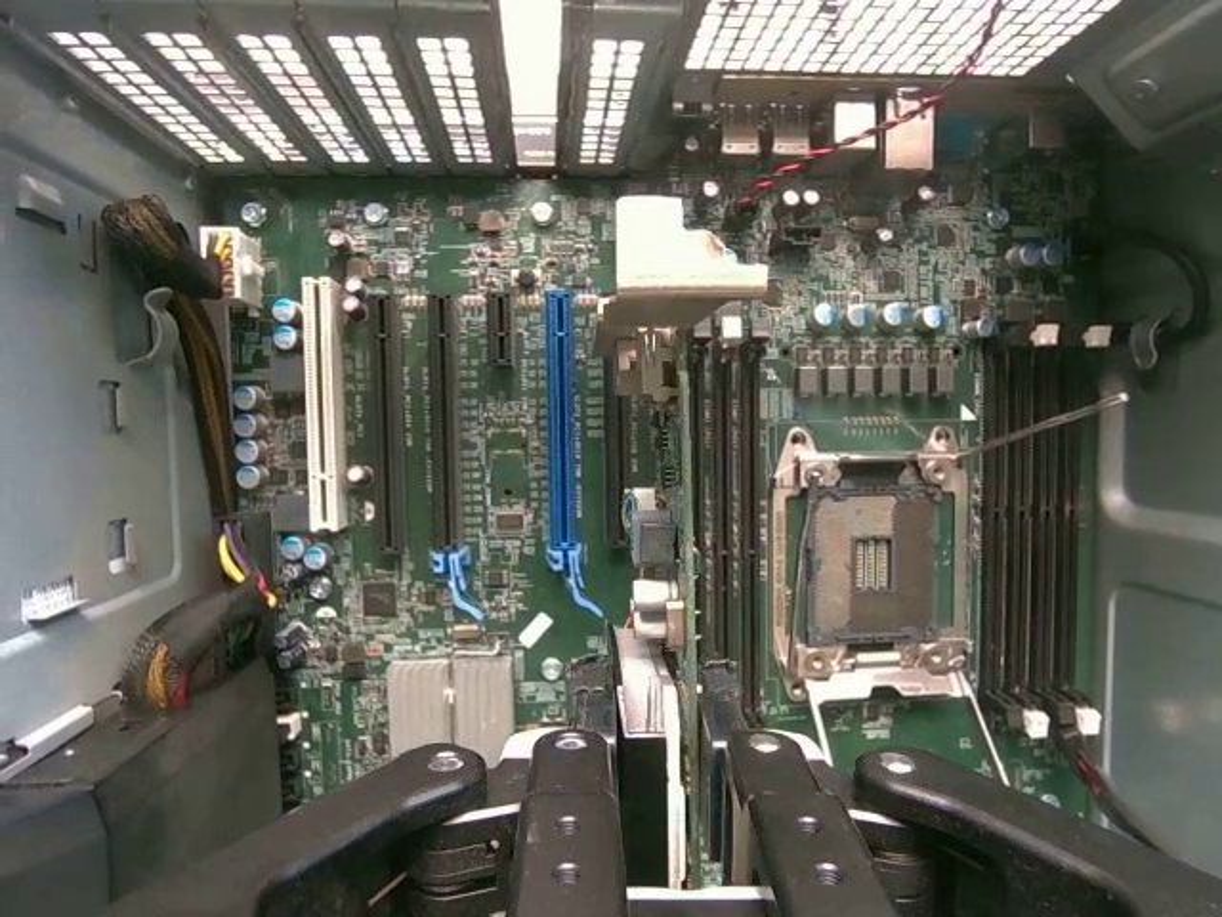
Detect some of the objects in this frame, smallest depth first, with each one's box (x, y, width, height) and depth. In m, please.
- black cable bundle: [101, 197, 136, 319], 0.193 m
- black cable bundle: [120, 579, 151, 132], 0.201 m
- black cable bundle: [1079, 224, 135, 122], 0.256 m
- black cable bundle: [1058, 730, 109, 122], 0.275 m
- green computer motherboard: [225, 155, 867, 645], 0.279 m

